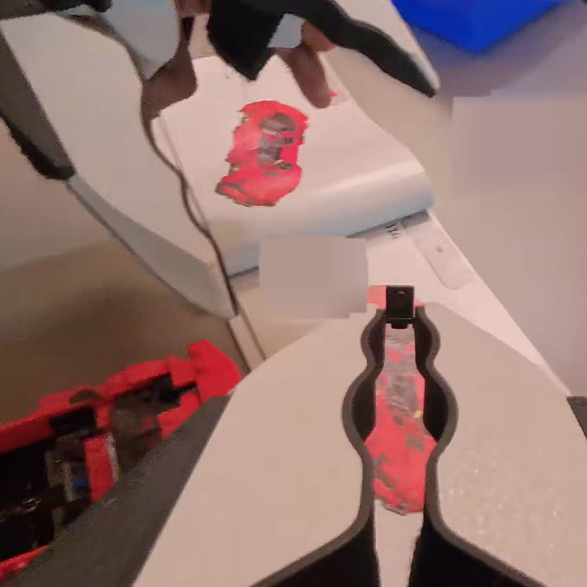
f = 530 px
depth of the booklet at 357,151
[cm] 30.5 centimetres
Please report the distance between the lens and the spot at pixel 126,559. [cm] 7.1 centimetres
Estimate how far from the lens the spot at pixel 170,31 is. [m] 0.210 metres
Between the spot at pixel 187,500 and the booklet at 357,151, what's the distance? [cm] 25.7 centimetres
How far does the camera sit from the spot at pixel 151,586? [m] 0.066 metres
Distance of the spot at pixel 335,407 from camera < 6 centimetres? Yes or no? no
